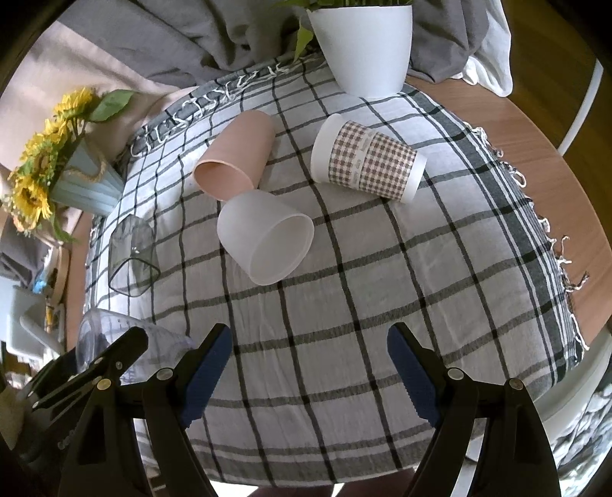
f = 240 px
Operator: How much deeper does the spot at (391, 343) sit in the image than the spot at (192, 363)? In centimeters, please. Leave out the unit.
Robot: 2.8
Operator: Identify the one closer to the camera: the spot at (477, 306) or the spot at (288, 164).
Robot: spot at (477, 306)
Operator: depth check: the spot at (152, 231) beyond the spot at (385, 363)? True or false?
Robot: True
